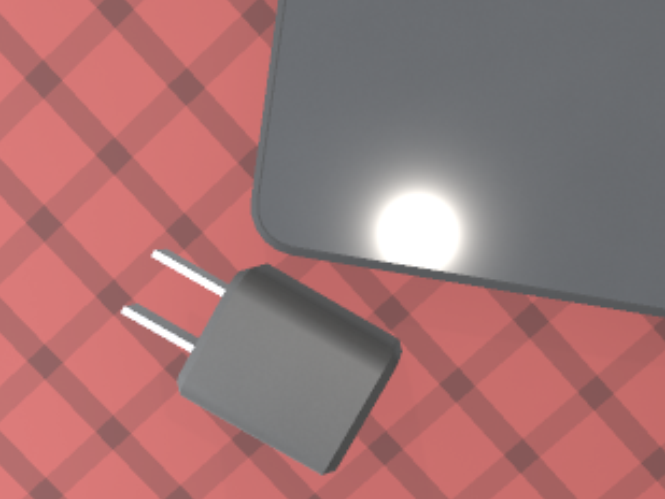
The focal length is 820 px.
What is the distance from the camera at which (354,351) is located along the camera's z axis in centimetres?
15.2

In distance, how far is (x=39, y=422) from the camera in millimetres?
185

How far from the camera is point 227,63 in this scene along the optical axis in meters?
0.18

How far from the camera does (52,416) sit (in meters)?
0.18

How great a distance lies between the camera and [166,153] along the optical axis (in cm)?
17.8

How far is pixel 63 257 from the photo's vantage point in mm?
182

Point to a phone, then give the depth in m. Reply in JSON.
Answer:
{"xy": [625, 127], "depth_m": 0.157}

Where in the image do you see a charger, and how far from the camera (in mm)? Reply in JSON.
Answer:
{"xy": [280, 362], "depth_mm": 153}

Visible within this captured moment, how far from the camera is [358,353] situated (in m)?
0.15

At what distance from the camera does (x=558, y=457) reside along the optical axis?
0.17 meters
